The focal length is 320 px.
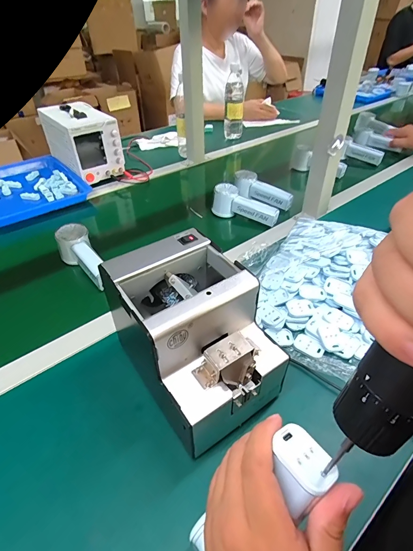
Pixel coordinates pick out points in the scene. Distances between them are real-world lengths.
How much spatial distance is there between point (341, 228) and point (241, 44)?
4.974 feet

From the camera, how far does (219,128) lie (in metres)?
1.325

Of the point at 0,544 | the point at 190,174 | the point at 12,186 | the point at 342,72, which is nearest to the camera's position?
the point at 0,544

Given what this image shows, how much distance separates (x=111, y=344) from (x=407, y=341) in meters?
0.361

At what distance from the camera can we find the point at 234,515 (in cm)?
18.4

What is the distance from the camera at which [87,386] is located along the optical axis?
1.255 ft

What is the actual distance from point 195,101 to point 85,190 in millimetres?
407

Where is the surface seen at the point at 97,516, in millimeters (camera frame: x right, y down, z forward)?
(-100, 221, 290)

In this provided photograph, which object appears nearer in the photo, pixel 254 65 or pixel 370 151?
pixel 370 151

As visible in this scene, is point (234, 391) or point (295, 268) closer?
point (234, 391)

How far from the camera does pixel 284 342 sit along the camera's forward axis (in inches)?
17.05

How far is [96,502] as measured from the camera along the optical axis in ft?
0.978

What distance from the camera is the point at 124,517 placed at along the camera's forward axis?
288 millimetres

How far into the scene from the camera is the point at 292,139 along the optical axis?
1.128m

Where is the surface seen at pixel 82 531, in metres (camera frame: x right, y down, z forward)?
(-0.111, 0.228, 0.282)

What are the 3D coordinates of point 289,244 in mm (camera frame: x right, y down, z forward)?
(148, -55, 562)

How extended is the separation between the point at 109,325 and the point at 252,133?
1.231 m

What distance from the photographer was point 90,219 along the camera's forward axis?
909mm

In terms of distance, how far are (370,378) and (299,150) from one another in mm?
884

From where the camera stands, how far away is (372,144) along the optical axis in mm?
1022

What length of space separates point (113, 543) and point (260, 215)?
572 mm

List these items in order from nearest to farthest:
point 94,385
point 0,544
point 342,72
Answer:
point 0,544
point 94,385
point 342,72

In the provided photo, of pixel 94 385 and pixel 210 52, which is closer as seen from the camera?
pixel 94 385
